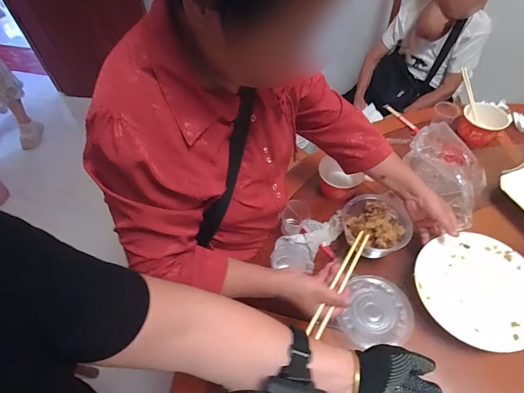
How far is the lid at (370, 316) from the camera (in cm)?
61.7
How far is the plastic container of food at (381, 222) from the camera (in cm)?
68.0
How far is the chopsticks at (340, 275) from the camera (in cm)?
55.1
